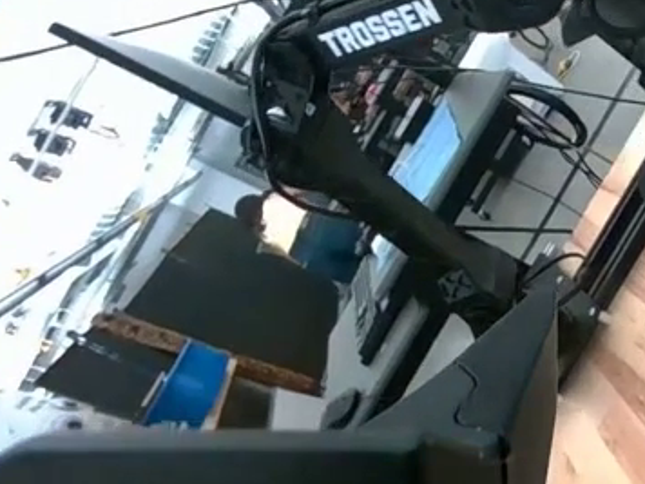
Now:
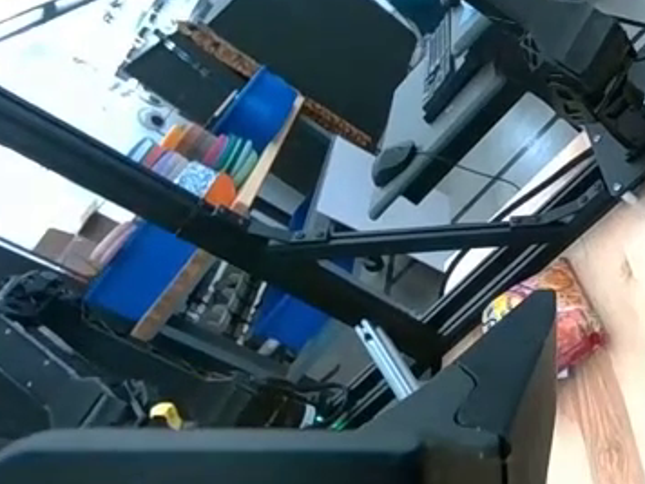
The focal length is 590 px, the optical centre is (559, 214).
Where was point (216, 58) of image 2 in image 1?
[137, 342]
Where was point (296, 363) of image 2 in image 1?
out of view
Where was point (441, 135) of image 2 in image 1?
[380, 375]
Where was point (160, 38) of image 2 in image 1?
[74, 339]
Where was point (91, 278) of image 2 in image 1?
out of view
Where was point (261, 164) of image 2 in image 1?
hidden
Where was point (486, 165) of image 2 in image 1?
hidden
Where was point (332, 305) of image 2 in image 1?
out of view
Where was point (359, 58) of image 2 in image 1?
[286, 304]
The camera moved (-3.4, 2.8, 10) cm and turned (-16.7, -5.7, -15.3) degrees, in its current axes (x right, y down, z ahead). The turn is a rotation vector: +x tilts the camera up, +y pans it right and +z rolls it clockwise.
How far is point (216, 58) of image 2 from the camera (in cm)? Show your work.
Same point in image 1: (137, 342)
Lens distortion: too large to triangulate
Estimated depth: about 306.5 cm
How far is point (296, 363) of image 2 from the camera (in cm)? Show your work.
Same point in image 1: out of view, so can't triangulate
Estimated depth: about 254.3 cm
